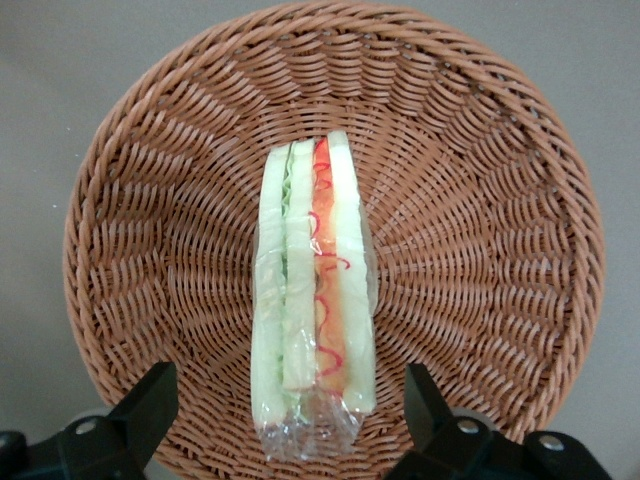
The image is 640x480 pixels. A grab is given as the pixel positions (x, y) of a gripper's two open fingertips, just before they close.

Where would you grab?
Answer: [[227, 322], [402, 327]]

